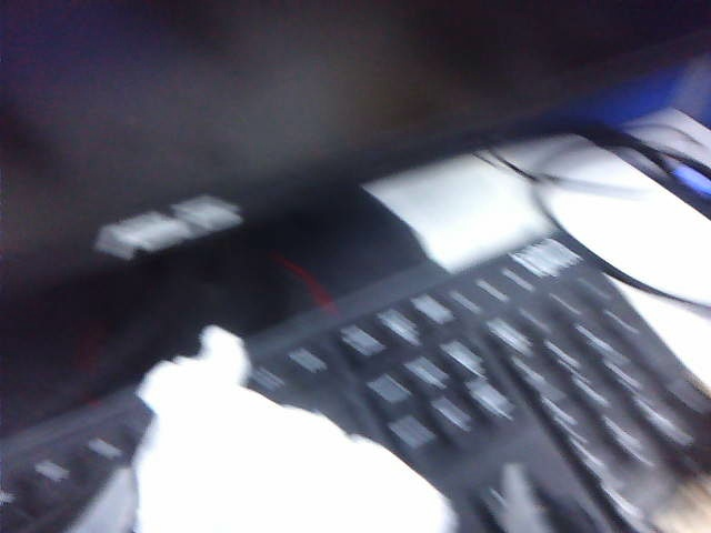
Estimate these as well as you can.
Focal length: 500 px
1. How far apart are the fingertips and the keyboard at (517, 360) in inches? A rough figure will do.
About 6 inches
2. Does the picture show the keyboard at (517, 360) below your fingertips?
No
